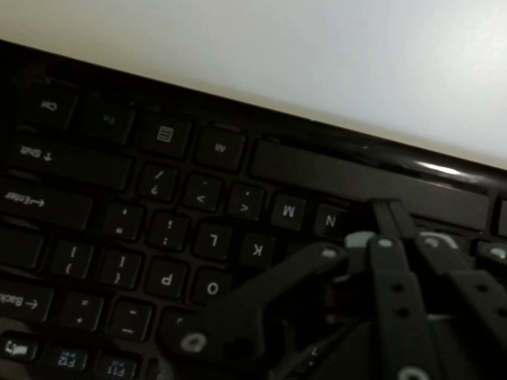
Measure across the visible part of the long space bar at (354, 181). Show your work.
Physical size ≈ 10.9 cm
Edge pixels: (254, 157), (487, 213)
Size in pixels = √((487 - 254)² + (213 - 157)²) = 240 px
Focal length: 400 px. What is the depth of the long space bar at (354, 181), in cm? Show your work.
Distance = focal length × physical size / size in pixels = 400 × 10.9 / 240 = 18.2 cm
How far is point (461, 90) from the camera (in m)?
0.206
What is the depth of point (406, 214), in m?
0.151
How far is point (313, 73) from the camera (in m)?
0.198
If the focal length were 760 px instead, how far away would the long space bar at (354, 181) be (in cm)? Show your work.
Distance = focal length × physical size / size in pixels = 760 × 10.9 / 240 = 34.5 cm
